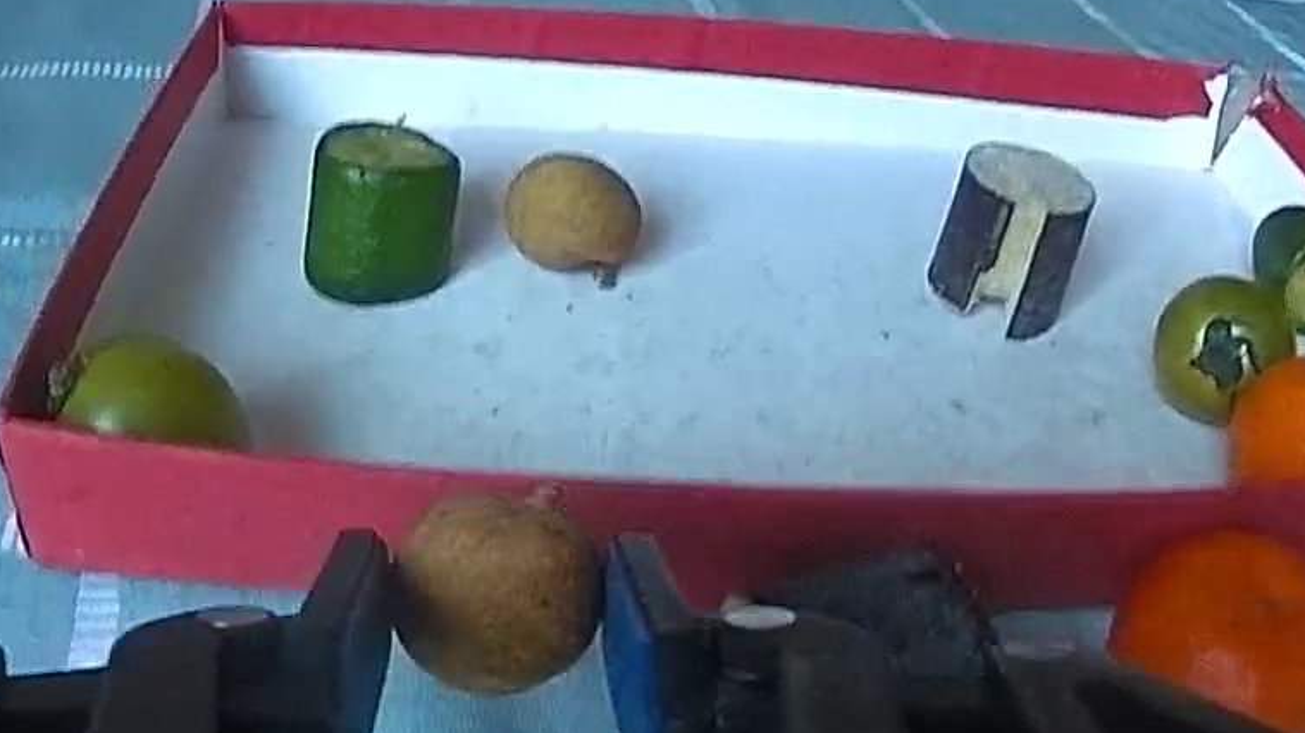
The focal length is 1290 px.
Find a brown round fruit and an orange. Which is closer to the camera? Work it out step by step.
Brown round fruit: pixel (496, 584), depth ≈ 13.5 cm
Orange: pixel (1231, 615), depth ≈ 17.3 cm
Depths: 13.5 < 17.3
Closer: brown round fruit
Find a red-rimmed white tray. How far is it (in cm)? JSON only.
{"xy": [773, 396], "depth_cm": 26.4}
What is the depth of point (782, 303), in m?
0.294
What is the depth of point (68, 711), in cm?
9.1
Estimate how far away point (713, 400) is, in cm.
26.2
